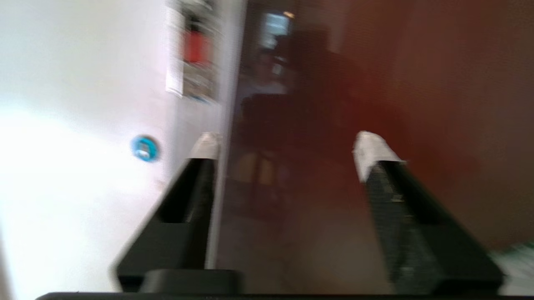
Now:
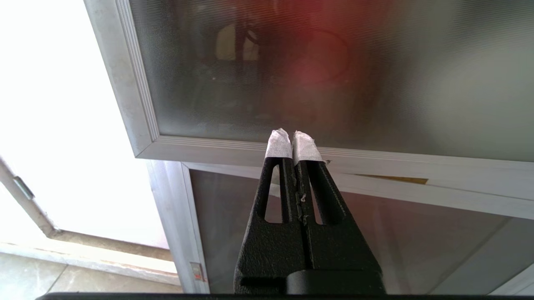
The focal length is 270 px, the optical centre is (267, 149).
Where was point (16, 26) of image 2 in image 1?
[69, 227]
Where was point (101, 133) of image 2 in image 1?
out of view
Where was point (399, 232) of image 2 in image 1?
out of view
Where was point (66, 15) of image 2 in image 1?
[113, 228]
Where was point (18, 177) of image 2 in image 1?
out of view
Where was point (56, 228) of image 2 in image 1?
out of view
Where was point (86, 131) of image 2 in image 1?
out of view
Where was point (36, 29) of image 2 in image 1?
[84, 231]
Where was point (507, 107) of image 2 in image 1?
out of view
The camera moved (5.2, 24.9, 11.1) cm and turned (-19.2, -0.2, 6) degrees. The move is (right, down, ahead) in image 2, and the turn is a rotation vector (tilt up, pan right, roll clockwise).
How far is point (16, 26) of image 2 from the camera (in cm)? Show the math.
Match in image 1: (69, 227)
Lens distortion: small
With the camera's turn undone = (69, 227) rotated by (19.2, 0.2, -6) degrees = (84, 154)
Shift in y = 154 - 26 = 128 px
Pixels from centre = 154 - 149 = 5 px
Depth = (focal length * move down - pixels from centre * move ahead) / shift = (270 * 24.9 - 5 * 11.1) / 128 = (6723 - 55.5) / 128 = 6667.5 / 128 = 52.1 cm
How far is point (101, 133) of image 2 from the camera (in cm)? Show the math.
Match in image 1: out of view, so can't triangulate
Depth: about 66.1 cm
